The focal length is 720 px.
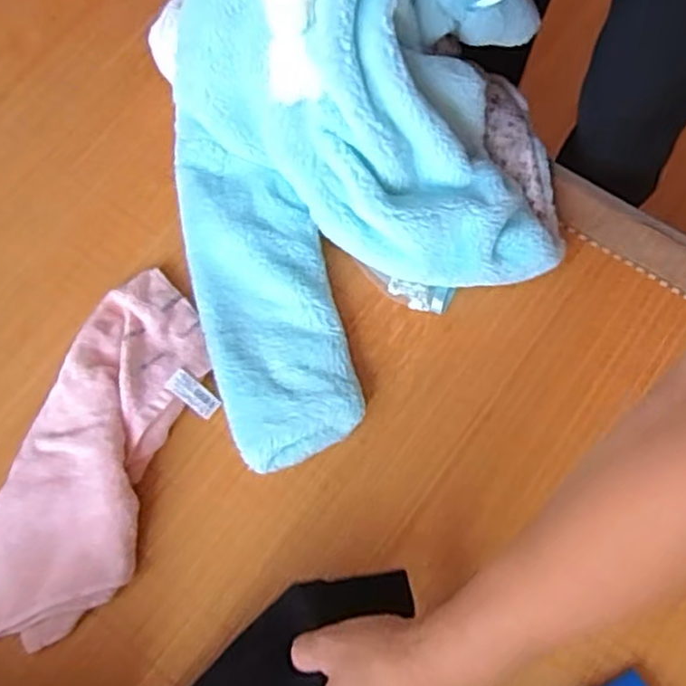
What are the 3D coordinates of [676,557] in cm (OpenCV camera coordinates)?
(13.2, 8.5, 27.9)

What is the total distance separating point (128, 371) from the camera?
651 mm

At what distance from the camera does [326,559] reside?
2.003 ft

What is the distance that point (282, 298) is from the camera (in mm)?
660

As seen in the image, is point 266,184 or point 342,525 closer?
point 342,525

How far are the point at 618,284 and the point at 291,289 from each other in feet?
1.003

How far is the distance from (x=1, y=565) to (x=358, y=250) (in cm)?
40.5

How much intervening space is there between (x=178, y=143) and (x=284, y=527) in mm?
384

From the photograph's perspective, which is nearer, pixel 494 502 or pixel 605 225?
pixel 494 502

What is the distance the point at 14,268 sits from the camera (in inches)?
28.99

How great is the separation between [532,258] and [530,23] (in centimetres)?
23.2

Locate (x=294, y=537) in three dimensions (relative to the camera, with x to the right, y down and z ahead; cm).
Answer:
(-4.0, 16.5, 61.9)

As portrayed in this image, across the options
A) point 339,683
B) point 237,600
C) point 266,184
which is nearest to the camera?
point 339,683

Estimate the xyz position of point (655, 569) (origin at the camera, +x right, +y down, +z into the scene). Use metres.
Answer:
(0.126, 0.091, 0.285)

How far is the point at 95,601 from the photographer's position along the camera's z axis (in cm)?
60.7

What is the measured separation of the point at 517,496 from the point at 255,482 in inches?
8.94

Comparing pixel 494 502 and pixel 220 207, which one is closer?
pixel 494 502

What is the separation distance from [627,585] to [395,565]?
1.095 ft

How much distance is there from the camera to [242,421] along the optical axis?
0.635 metres

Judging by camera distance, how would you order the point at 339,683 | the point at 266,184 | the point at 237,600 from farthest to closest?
1. the point at 266,184
2. the point at 237,600
3. the point at 339,683

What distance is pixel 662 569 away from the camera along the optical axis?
0.927ft

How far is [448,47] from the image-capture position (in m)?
0.706

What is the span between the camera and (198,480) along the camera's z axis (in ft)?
2.123
